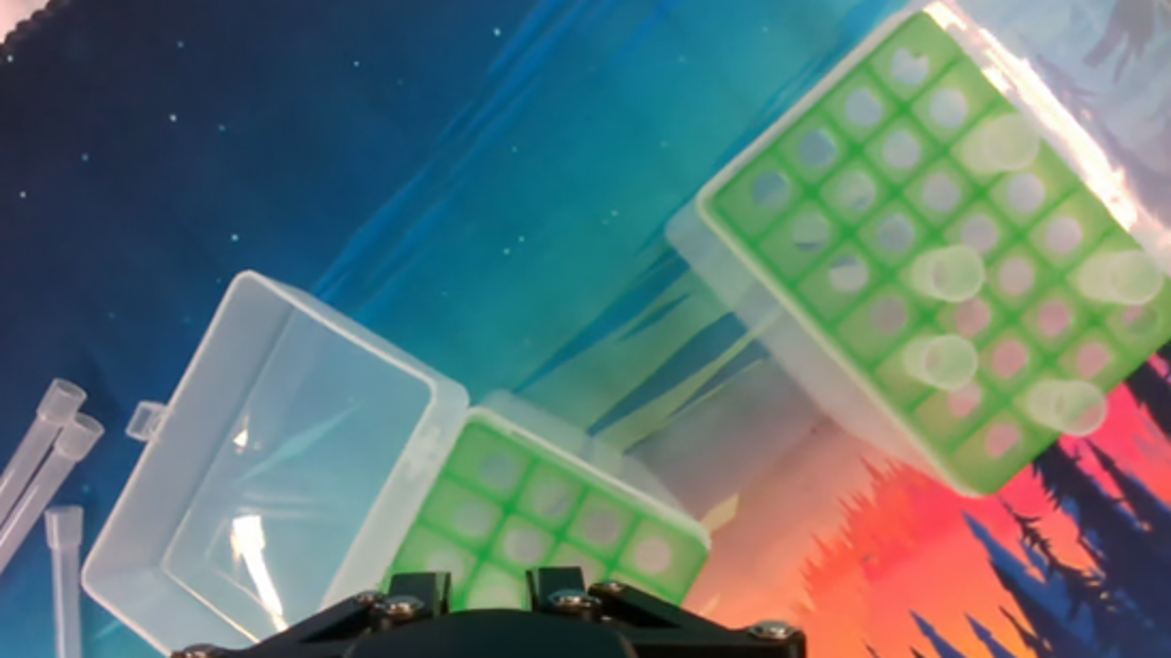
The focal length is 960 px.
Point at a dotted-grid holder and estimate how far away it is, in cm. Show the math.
Location: (868, 191)
Edges: (809, 108), (1057, 379)
Apparent size = √((1057 − 809)² + (379 − 108)²) = 367 px
Actual size ≈ 10.8 cm
Distance = focal length × actual size / apparent size = 960 × 10.8 / 367 = 28.3 cm
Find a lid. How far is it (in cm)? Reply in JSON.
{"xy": [304, 428], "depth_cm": 43.0}
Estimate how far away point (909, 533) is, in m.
0.420
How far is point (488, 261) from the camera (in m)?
0.427
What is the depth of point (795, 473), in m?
0.422
